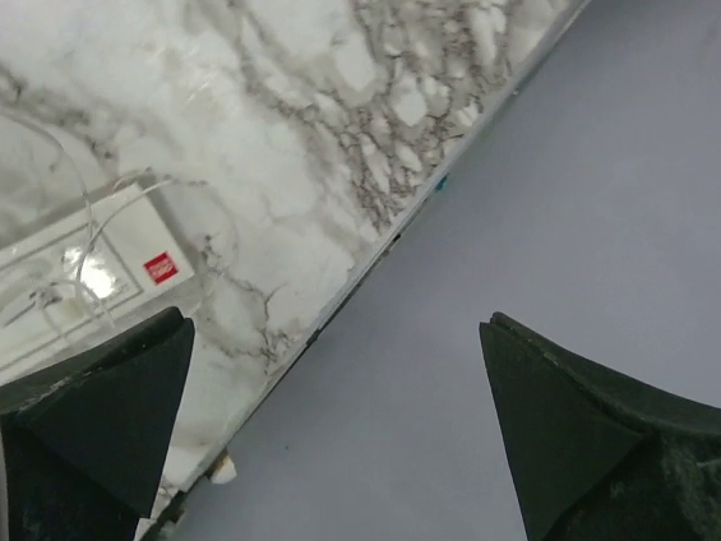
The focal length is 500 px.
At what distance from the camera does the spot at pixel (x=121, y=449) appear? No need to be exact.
approximately 4 in
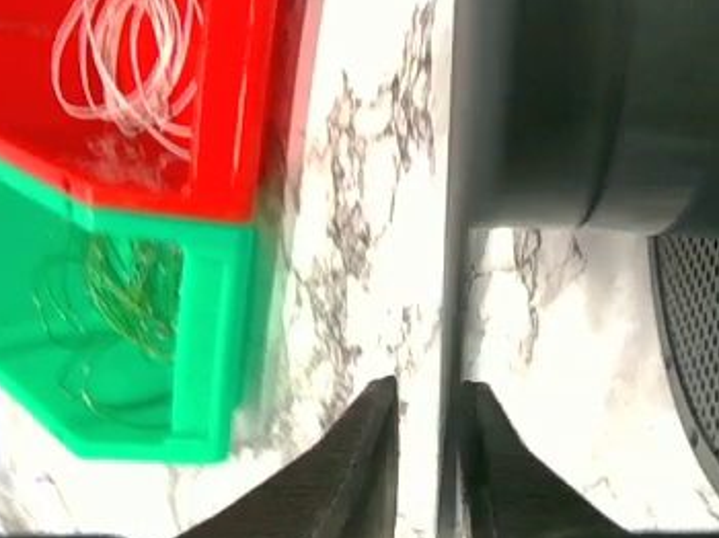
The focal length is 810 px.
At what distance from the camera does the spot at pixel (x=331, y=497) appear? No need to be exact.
approximately 4 in
